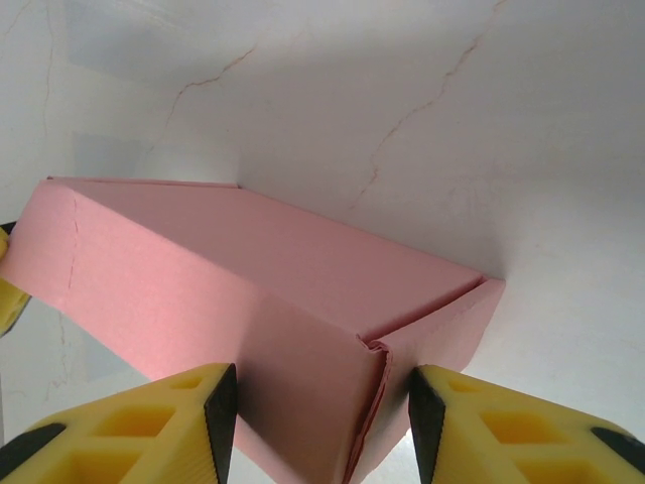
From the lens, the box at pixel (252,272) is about 10.3 centimetres away.
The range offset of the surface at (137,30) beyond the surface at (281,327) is 19.7 centimetres.
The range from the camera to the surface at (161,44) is 27.1 centimetres.
